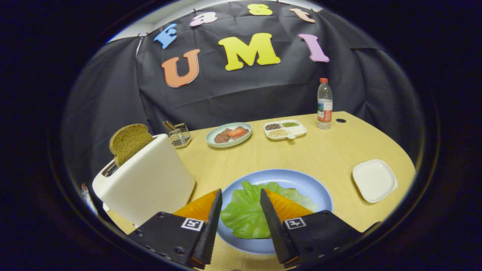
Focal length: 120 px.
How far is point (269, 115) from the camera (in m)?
0.770
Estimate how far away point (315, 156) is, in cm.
29.3
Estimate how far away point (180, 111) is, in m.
0.781
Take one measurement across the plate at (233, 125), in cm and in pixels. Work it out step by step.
True size ≈ 20.8 cm
Edges: (207, 141), (252, 128)
Size in pixels = √((252 − 207)² + (141 − 128)²) = 47 px
